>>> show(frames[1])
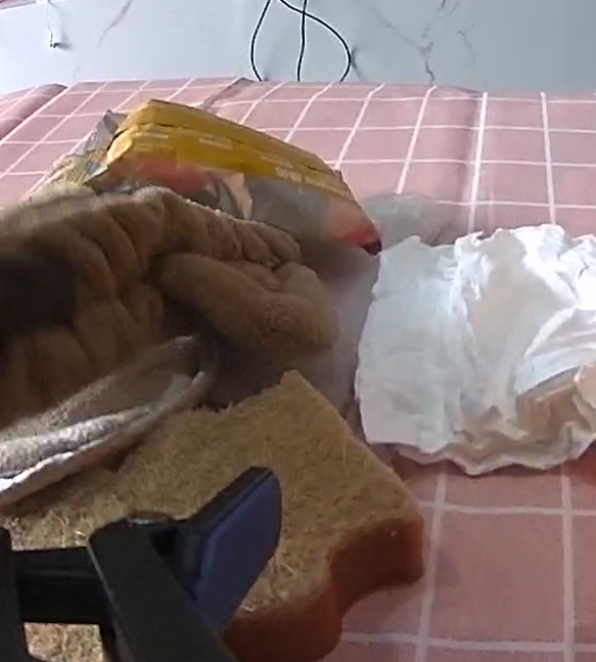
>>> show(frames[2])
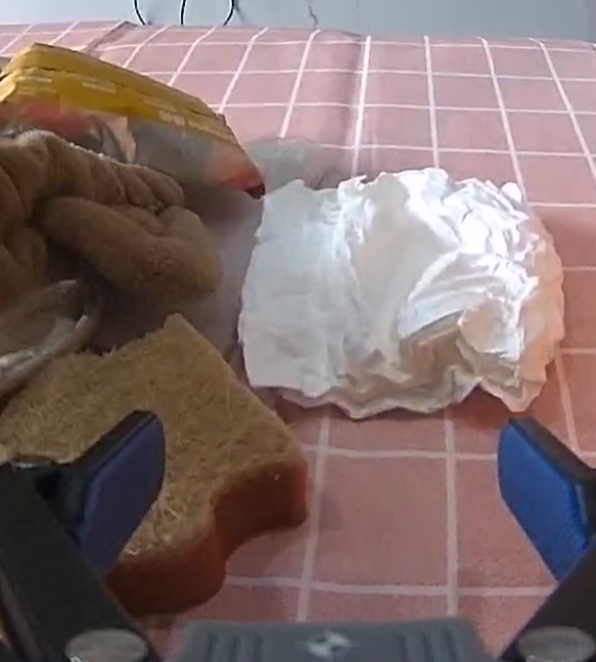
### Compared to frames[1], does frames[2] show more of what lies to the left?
no

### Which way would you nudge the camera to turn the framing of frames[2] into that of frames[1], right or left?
left

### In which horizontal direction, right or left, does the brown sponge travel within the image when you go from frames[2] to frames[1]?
right

